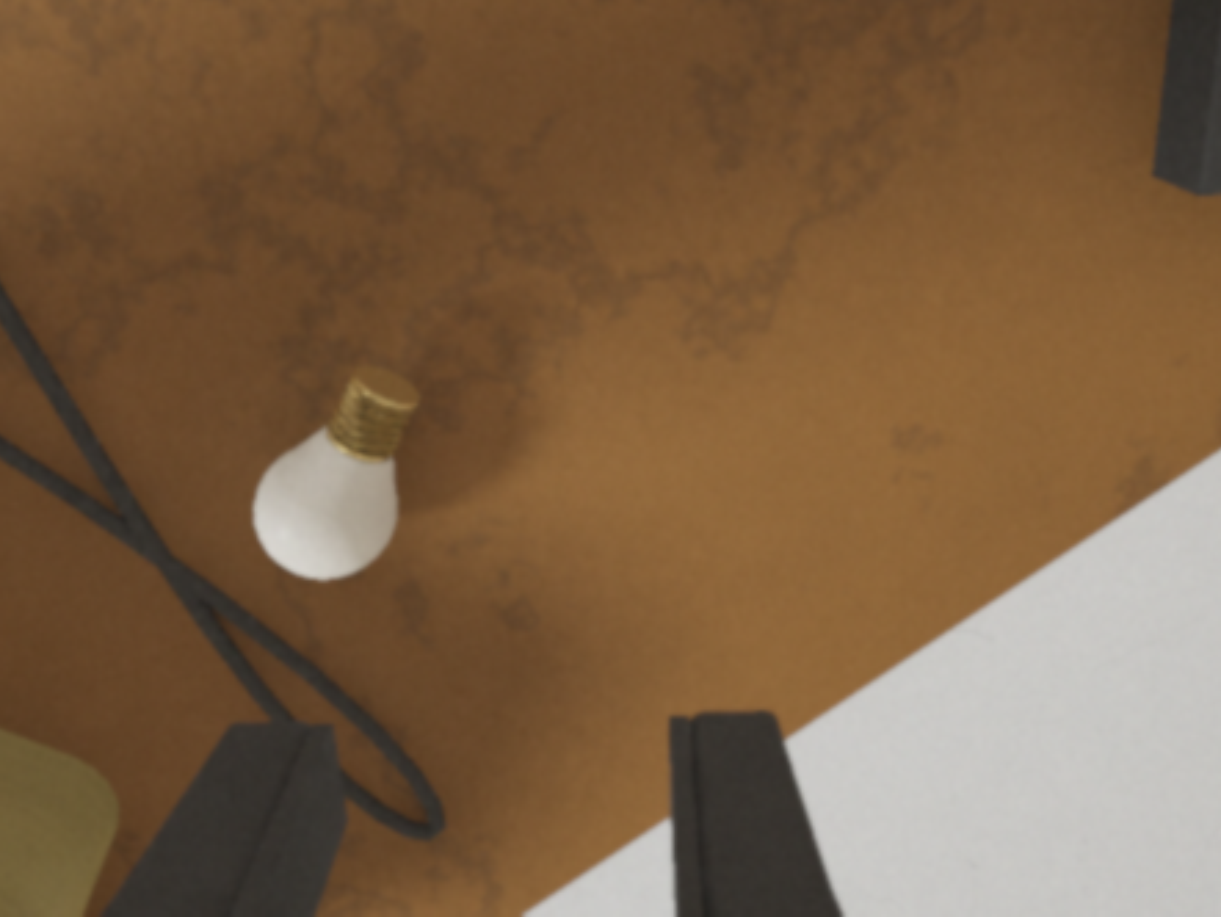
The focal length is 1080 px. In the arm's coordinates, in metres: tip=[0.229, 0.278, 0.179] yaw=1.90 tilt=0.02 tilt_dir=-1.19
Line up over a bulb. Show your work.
Bulb: at (338, 481)
Where the gripper would land: (587, 364)
Error right in the picture ≈ -0.047 m
Error up in the picture ≈ -0.015 m
Picture right, in the arm's axes = (cos(yaw), sin(yaw)) = (cos(1.90), sin(1.90)) = (-0.323, 0.946)
Picture up, in the arm's axes = (-sin(yaw), cos(yaw)) = (-0.946, -0.323)
Move = error right * picture right + error up * picture up = -0.047 * (-0.323, 0.946) + (-0.015) * (-0.946, -0.323) = (0.029, -0.040) m
Goal = tip + move = (0.229, 0.278) + (0.029, -0.040) = (0.258, 0.238) m
Length of the move = sqrt(0.029^2 + (-0.040)^2) = 0.049 m
Already lined up (within 0.02 m)? 0.049 >= 0.02, so no
